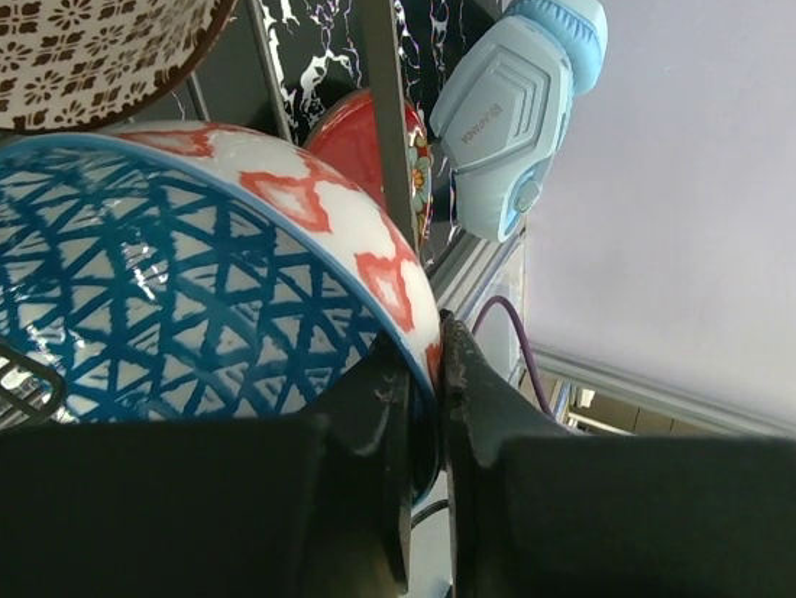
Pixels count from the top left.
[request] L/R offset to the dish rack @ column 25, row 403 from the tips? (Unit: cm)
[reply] left 14.4cm
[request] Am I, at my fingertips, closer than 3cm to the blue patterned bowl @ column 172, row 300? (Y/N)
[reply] N
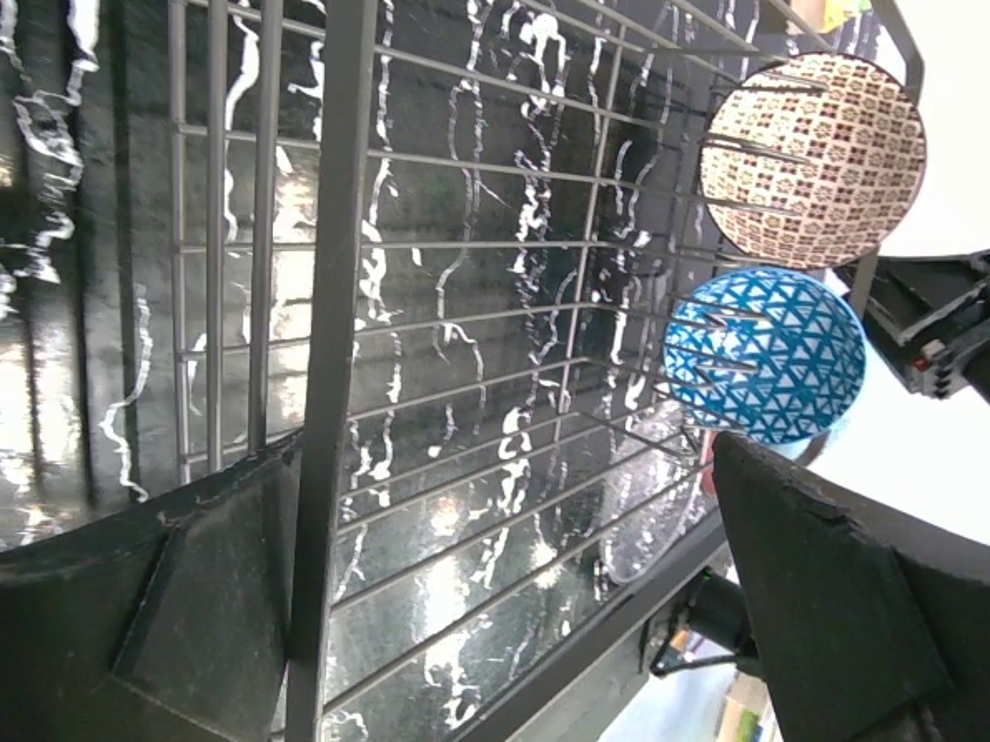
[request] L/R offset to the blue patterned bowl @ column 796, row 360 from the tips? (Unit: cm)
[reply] right 14.2cm
